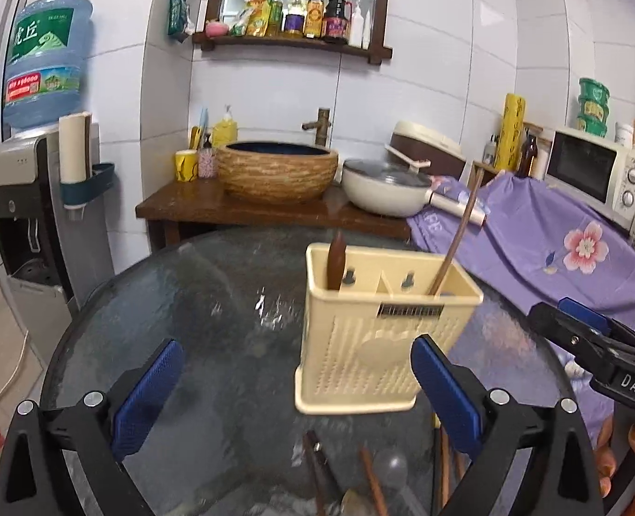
What's the z-distance of the spot at (x=109, y=437) from the camera? A rough figure will do. -> I'd estimate 5 cm.
hey which is further back, the spot at (x=329, y=360) or the spot at (x=456, y=166) -> It would be the spot at (x=456, y=166).
How far do you reckon the spot at (x=362, y=438) is from the spot at (x=339, y=71)? A rough figure will do. -> Around 116 cm, point to point.
Say which is more distant from the camera: the spot at (x=362, y=438) or the spot at (x=383, y=248). -> I think the spot at (x=383, y=248).
what depth is the spot at (x=339, y=71) at
A rough figure will do. -> Its depth is about 95 cm.
Quick one: depth of the spot at (x=265, y=93)? A rough figure will do. -> It's roughly 97 cm from the lens.
